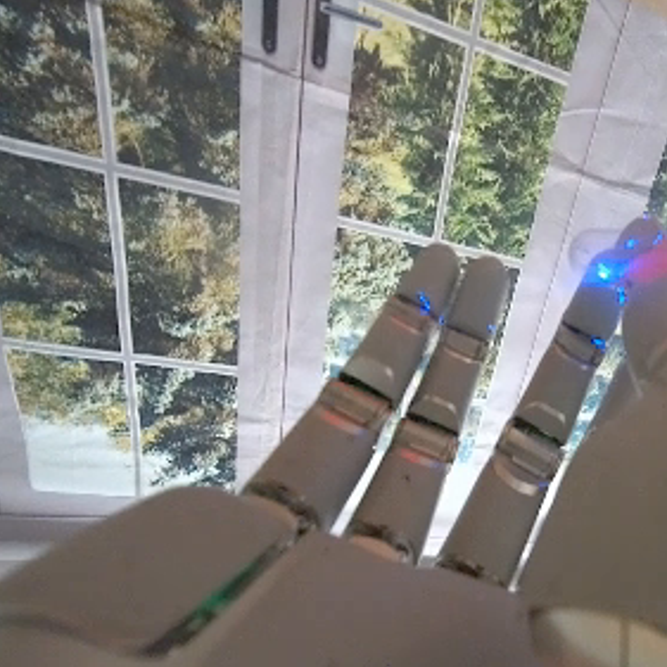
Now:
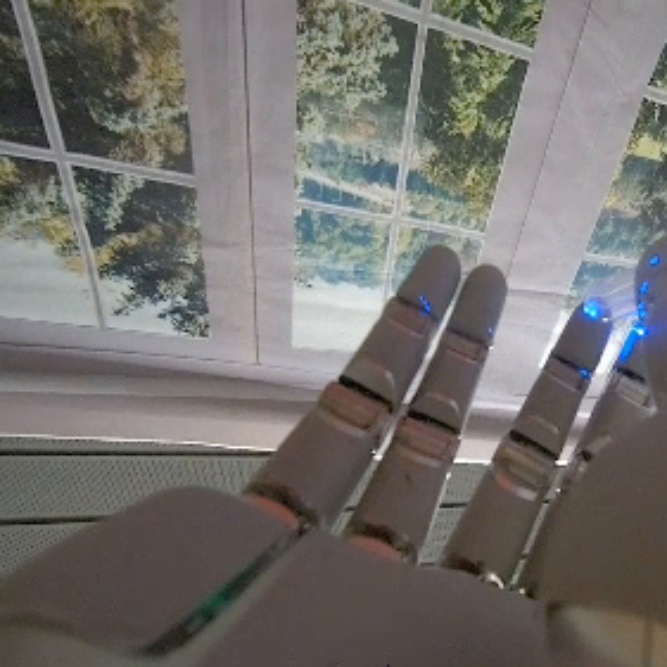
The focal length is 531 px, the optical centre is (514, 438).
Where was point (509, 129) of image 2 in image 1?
[504, 318]
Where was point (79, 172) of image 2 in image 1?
[141, 368]
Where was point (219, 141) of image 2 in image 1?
[262, 339]
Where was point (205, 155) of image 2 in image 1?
[249, 351]
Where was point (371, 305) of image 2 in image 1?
hidden
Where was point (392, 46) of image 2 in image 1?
[409, 264]
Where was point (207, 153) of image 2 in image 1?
[251, 349]
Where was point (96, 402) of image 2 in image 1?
hidden
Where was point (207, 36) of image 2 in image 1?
[261, 265]
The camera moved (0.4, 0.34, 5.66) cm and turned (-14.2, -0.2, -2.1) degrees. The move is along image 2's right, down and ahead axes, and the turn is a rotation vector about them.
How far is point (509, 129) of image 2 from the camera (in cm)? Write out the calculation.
In image 1: (504, 318)
Lens distortion: small, but non-square pixels can throw off triangulation
Depth ~ 61.0 cm
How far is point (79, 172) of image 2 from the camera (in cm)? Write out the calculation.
In image 1: (141, 368)
Lens distortion: small, but non-square pixels can throw off triangulation
Depth ~ 53.9 cm
